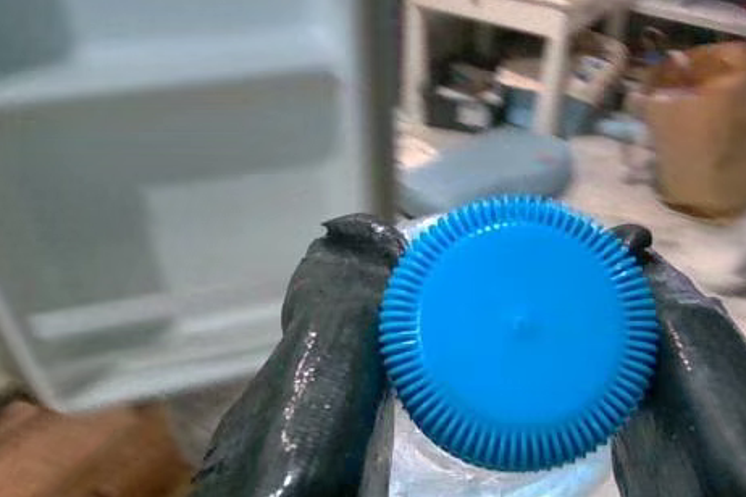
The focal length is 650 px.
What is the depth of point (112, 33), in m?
0.54
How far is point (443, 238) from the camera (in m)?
0.07
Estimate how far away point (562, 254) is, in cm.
7.3
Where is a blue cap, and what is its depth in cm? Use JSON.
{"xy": [519, 317], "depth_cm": 7.1}
